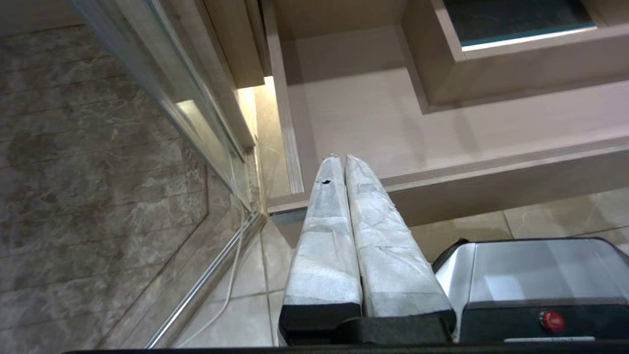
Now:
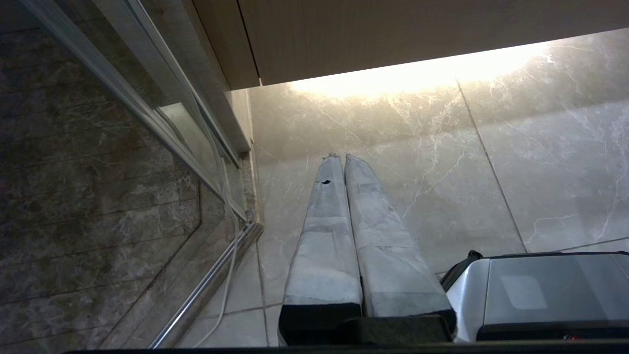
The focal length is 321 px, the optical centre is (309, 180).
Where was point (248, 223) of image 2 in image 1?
[253, 214]
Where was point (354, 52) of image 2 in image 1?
[352, 53]
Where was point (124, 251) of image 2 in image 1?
[136, 240]
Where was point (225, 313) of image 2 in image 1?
[231, 298]
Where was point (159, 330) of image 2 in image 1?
[169, 313]
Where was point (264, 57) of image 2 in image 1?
[269, 58]
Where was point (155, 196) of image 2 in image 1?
[165, 188]
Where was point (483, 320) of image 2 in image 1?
[468, 299]
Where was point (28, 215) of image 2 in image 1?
[45, 206]
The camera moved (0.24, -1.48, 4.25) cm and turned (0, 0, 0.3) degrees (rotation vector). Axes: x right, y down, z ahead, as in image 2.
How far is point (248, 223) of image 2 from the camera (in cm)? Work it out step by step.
Match in image 1: (253, 214)
Lens distortion: small
With the camera's turn undone = (253, 214) rotated by (0, 0, -0.3) degrees = (253, 214)
Shift in y = 214 − 223 = -9 px, too small to triangulate
Depth by eye ≈ 67.5 cm
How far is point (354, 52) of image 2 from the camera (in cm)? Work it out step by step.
Match in image 1: (352, 53)
Lens distortion: small
With the camera's turn undone = (352, 53) rotated by (0, 0, -0.3) degrees = (351, 53)
Shift in x = 351 − 354 = -3 px, too small to triangulate
Depth by eye ≈ 56.9 cm
